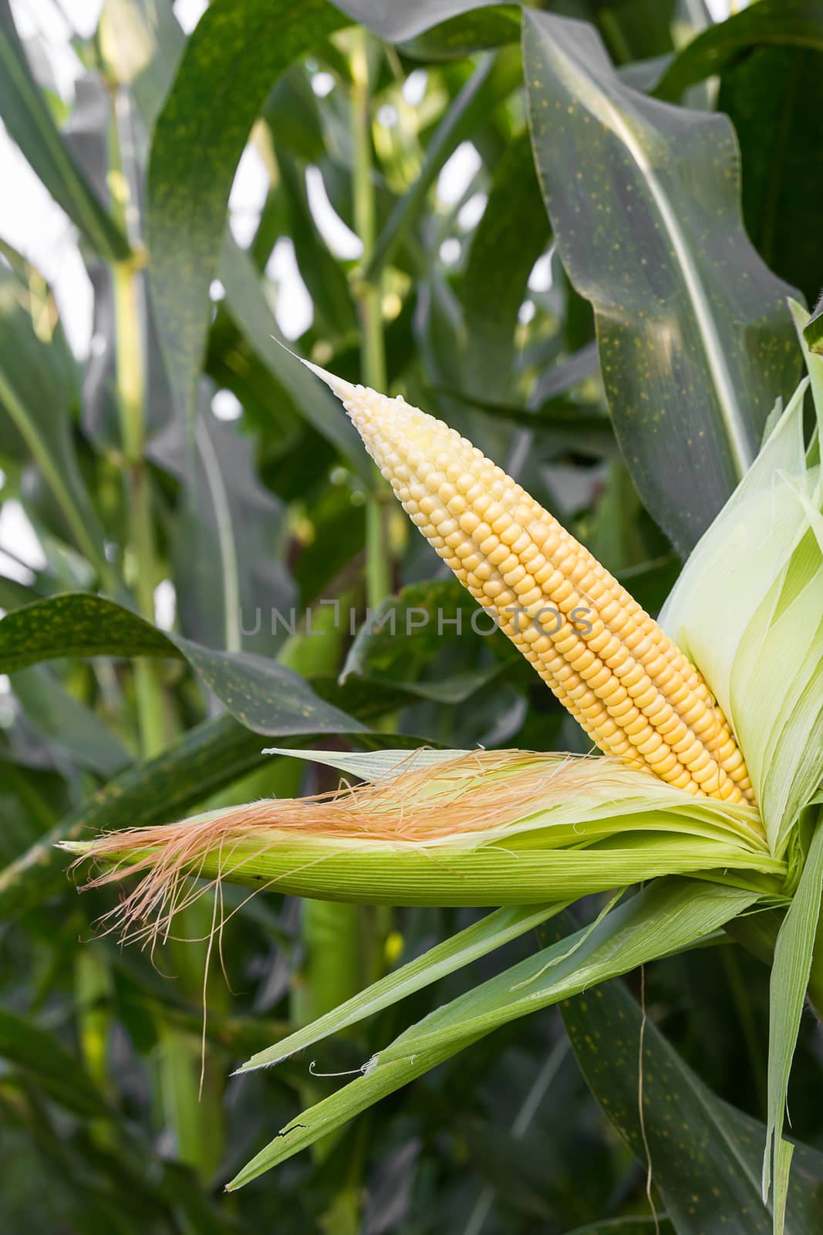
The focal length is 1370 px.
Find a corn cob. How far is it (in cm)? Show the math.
Location: (557, 583)
Edges: (312, 364), (738, 798)
Span in the image = sqrt((738 - 312)^2 + (798 - 364)^2) = 608 px
Real span: about 18.0 cm
Distance = focal length * real span / span in the image = 1370 * 18.0 / 608 = 40.6 cm
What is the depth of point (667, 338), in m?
0.52
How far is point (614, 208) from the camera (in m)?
0.53
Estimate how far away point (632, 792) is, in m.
0.40
